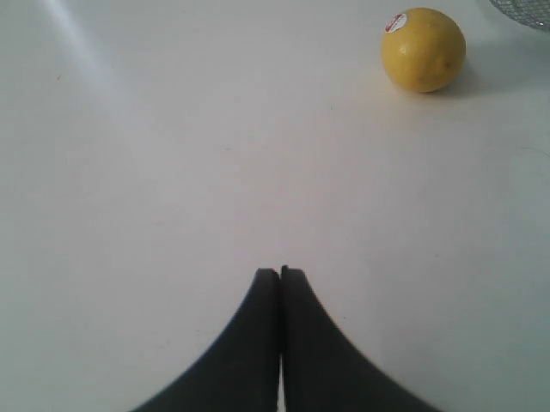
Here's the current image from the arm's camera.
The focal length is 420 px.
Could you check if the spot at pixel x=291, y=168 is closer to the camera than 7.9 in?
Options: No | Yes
No
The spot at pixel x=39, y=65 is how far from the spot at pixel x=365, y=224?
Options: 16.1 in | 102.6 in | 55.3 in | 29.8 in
16.1 in
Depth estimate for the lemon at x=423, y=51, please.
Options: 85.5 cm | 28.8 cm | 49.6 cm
28.8 cm
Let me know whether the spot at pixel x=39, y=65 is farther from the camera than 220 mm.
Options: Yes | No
Yes
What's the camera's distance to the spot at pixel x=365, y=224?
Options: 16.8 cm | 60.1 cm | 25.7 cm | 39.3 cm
25.7 cm
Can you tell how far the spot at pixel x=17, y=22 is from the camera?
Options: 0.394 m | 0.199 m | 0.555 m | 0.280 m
0.555 m
